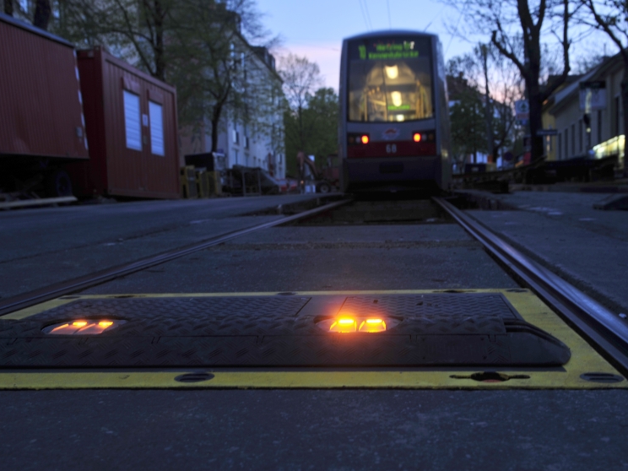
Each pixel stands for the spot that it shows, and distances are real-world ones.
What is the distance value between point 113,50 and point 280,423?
3244cm

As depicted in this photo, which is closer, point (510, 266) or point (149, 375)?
point (149, 375)

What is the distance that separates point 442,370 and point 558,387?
0.27 m

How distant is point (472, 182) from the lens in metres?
29.3

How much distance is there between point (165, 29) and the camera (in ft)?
94.6

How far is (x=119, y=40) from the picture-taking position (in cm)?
2829

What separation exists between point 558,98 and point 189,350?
56.3 m

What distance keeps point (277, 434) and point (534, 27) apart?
85.7ft

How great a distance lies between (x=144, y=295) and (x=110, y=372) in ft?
3.52

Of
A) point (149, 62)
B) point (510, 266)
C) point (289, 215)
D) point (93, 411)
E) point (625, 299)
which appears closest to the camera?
point (93, 411)

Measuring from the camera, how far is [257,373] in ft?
5.32

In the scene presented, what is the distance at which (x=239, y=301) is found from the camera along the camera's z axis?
2.35 m

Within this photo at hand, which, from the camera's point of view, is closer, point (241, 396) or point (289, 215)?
point (241, 396)

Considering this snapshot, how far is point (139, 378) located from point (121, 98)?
1894cm

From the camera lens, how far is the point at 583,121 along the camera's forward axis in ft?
139

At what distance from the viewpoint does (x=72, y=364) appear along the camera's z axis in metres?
1.71

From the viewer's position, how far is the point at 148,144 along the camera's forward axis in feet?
69.9

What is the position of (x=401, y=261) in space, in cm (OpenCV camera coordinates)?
(53, 16, 396)

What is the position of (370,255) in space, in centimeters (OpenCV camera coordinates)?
(37, 13, 432)

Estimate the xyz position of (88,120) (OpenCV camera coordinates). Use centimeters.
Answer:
(-632, -323, 1816)

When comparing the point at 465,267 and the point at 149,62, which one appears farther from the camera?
the point at 149,62

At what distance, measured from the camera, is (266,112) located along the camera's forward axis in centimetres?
4182

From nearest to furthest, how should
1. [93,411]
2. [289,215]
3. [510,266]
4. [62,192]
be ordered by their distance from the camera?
[93,411], [510,266], [289,215], [62,192]
